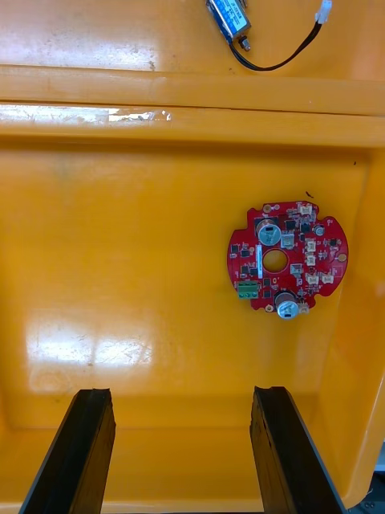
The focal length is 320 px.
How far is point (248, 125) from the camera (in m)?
0.159
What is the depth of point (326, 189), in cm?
23.5
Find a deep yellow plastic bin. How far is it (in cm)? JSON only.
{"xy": [124, 169], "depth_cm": 22.7}
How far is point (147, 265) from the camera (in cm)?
25.2
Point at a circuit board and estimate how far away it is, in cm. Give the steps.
Pixel: (314, 255)
Edges: (227, 259), (347, 259)
Size in pixels = 347 - 227 = 120 px
True size: about 9.1 cm
Depth = focal length * true size / size in pixels = 320 * 9.1 / 120 = 24.3 cm
